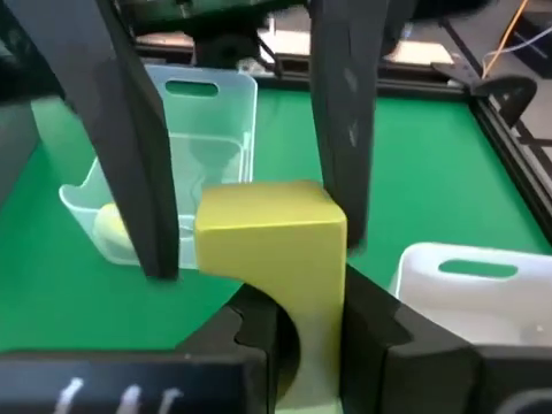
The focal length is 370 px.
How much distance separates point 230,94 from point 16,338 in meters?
0.299

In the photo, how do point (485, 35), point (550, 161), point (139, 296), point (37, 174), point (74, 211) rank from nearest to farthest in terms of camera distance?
1. point (74, 211)
2. point (139, 296)
3. point (37, 174)
4. point (550, 161)
5. point (485, 35)

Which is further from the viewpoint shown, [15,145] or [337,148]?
[15,145]

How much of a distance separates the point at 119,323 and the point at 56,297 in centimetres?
5.7

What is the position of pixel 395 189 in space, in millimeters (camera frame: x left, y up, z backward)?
(-131, 20, -418)

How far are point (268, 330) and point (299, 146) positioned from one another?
1.291 ft

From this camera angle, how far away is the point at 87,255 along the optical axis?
12.50 inches

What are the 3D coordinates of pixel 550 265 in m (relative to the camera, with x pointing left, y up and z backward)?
(-0.195, -0.041, -0.271)

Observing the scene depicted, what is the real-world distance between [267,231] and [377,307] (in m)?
0.026

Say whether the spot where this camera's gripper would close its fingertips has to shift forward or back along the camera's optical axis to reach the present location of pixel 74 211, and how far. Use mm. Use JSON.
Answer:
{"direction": "forward", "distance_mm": 143}

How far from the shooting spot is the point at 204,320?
293 mm

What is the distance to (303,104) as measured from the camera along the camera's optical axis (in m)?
0.502

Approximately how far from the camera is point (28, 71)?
0.118 m

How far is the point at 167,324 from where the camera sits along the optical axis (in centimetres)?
28.7

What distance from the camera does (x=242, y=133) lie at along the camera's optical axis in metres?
0.432

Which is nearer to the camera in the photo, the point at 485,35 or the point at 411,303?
the point at 411,303

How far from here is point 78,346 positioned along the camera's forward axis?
0.268 meters

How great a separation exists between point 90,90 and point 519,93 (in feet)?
1.923

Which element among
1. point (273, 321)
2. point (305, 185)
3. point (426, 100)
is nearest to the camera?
point (273, 321)

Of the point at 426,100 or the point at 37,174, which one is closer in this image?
the point at 37,174

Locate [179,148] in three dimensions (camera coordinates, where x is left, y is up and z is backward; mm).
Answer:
(110, 66, -422)

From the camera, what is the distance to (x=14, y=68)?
0.115m

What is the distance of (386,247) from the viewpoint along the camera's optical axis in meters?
0.364

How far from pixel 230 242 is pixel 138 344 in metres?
0.242

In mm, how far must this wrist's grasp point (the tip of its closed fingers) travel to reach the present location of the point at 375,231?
282

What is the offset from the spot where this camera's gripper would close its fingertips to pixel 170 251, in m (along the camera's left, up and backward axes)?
(0.030, 0.009, 0.024)

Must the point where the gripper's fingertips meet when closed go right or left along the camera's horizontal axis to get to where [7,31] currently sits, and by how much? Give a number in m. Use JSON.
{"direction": "left", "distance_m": 0.071}
